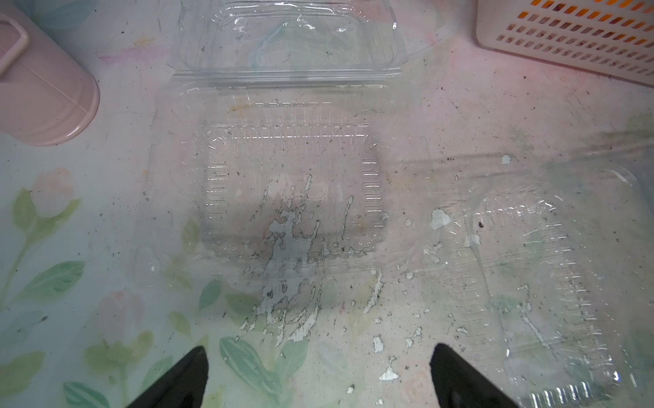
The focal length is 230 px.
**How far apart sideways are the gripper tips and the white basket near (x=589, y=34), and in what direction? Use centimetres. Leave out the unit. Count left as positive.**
-26.4

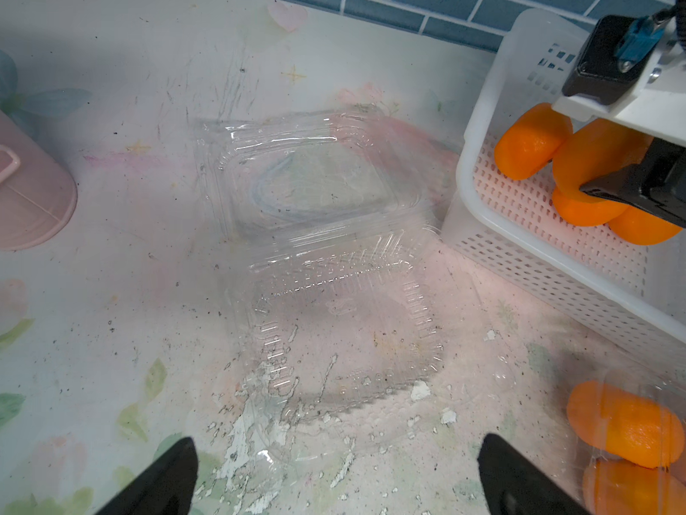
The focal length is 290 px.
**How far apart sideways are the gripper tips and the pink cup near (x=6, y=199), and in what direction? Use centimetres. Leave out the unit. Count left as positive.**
+24.7

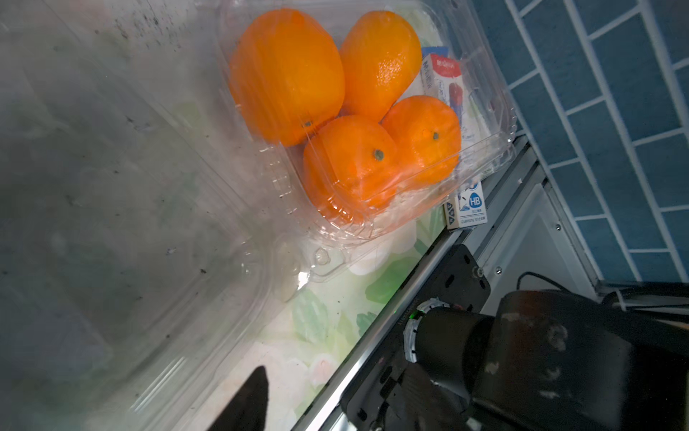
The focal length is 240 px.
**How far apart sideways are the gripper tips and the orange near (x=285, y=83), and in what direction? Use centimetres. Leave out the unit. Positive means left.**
+2.9

